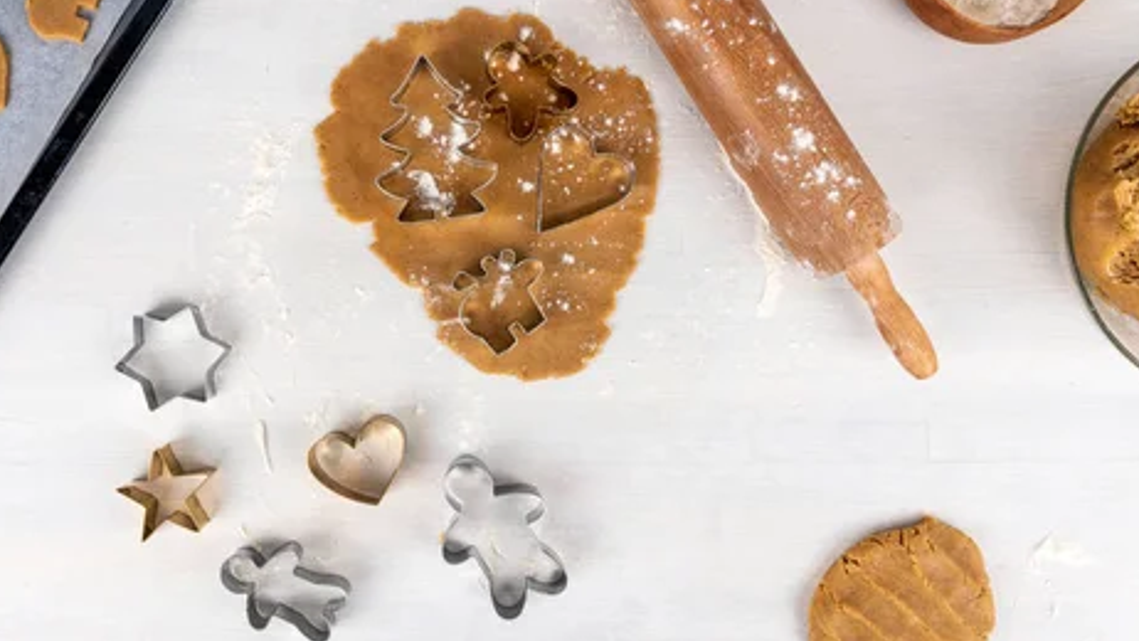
The metal tree cookie cutter at pixel [435, 151] has a depth from the camera of 0.72m.
The spot at [89, 378] has a depth from the camera of 0.73m.
The spot at [1100, 388] has a depth from the camera of 0.73m.
The spot at [886, 114] has a depth from the camera of 0.72m.
The raw dough ball at pixel [906, 607] has a depth from the camera of 0.72m.
The spot at [639, 104] has a depth from the camera of 0.72m.
Measured point to point, the raw dough ball at pixel [906, 607] and the metal tree cookie cutter at pixel [435, 151] are 0.38m apart.
A string stretched from the spot at [639, 104] to the spot at [1100, 388] would measure 0.32m.
